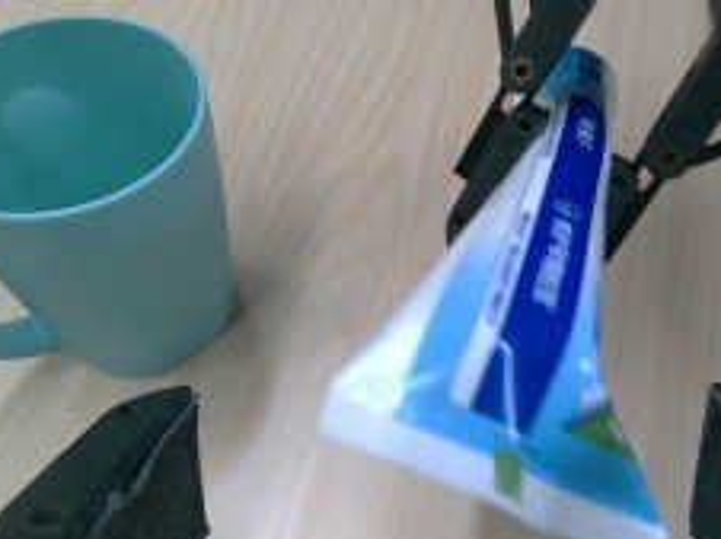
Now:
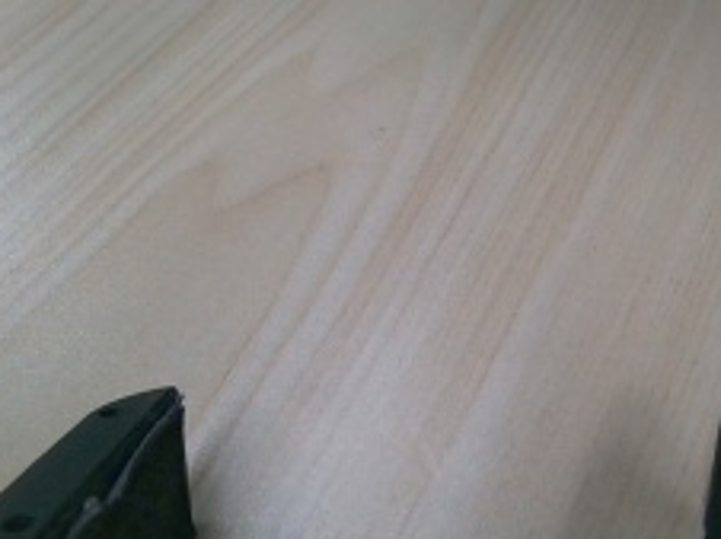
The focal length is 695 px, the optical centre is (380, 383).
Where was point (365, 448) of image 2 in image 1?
out of view
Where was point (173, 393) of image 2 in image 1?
on the gripper
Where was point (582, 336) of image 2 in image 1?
out of view
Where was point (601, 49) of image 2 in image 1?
[370, 527]
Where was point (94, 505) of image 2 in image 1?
on the gripper
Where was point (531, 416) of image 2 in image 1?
out of view
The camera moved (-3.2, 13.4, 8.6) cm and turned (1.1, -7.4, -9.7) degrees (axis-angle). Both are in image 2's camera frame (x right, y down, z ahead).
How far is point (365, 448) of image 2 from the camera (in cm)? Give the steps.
Match in image 1: out of view, so can't triangulate
Depth: about 11.0 cm
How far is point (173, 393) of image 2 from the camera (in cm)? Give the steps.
Match in image 1: it moves with the camera, so can't triangulate
Depth: about 8.7 cm
